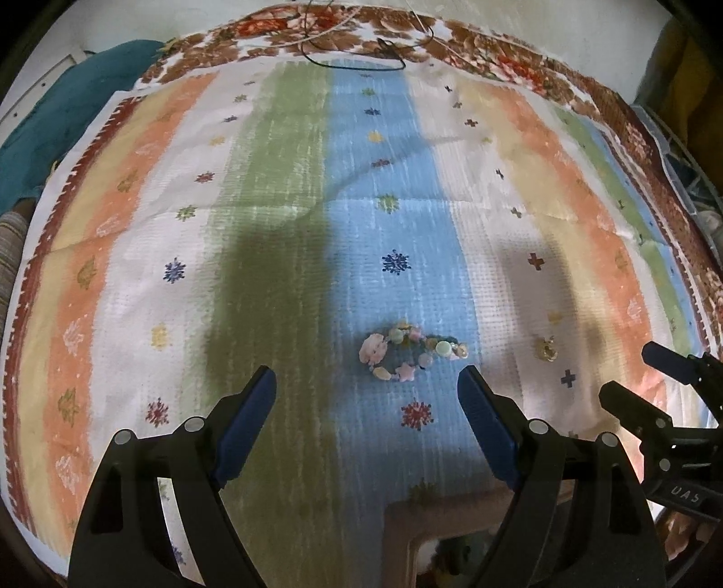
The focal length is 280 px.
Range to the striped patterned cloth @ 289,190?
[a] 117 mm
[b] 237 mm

b

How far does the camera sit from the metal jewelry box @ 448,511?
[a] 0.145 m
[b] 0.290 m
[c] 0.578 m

a

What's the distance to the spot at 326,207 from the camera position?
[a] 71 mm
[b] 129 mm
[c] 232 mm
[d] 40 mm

c

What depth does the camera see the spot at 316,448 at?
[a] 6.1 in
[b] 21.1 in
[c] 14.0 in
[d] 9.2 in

a

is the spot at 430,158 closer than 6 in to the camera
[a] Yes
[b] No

b

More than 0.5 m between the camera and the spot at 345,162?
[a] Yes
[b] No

b

